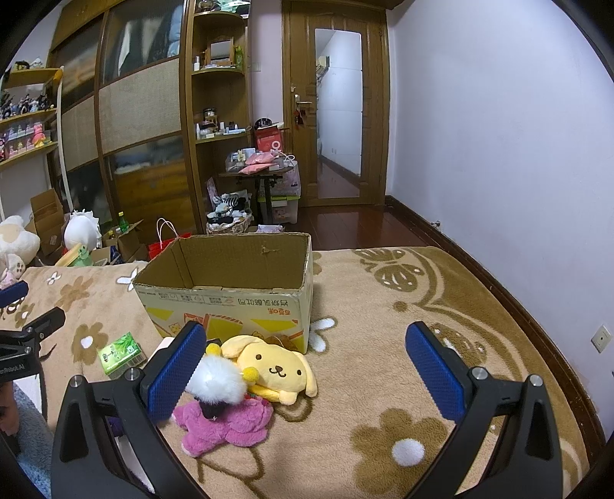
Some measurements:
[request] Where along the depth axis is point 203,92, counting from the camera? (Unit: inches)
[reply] 45.0
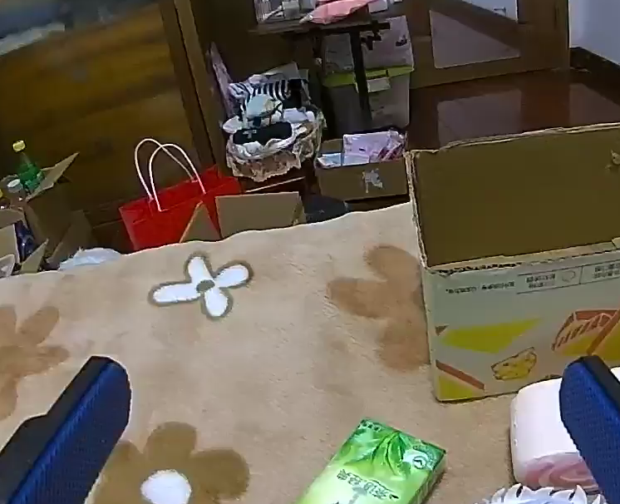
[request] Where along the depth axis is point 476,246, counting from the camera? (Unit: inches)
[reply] 15.8
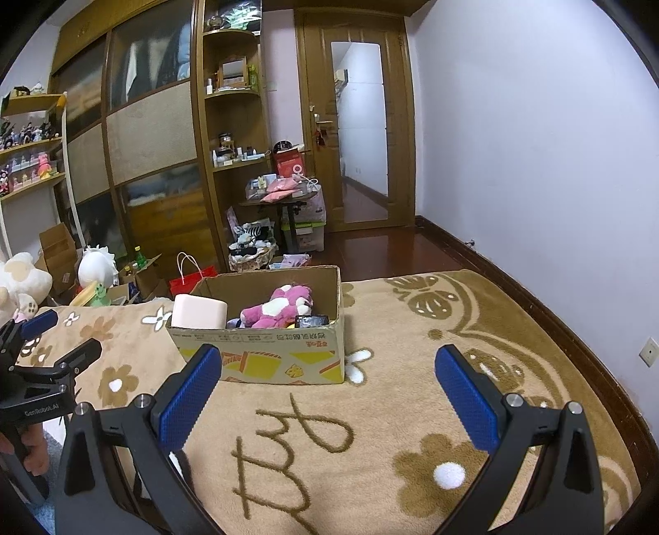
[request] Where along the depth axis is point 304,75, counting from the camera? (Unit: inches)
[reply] 58.6
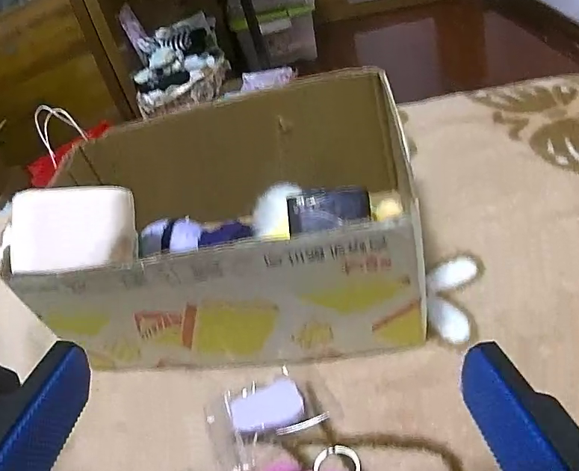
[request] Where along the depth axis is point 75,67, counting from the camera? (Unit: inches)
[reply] 50.9
